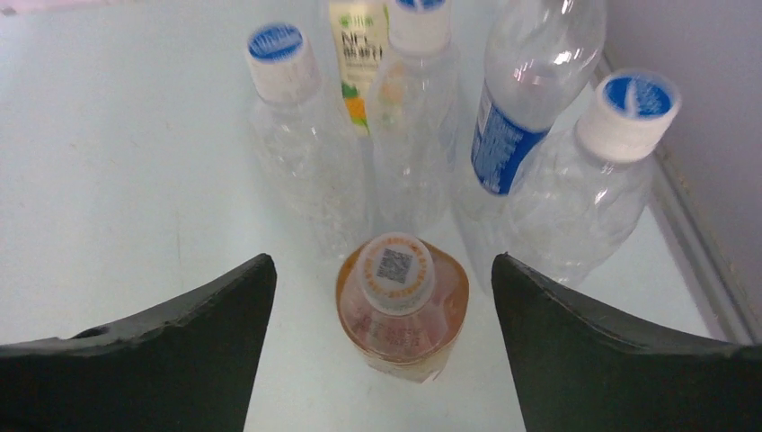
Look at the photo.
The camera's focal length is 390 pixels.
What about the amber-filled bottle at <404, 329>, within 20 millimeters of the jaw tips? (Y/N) N
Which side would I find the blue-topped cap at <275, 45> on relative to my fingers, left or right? left
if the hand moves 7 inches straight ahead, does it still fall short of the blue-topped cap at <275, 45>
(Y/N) N
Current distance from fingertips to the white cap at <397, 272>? 11 millimeters
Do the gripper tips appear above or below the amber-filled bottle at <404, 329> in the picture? above
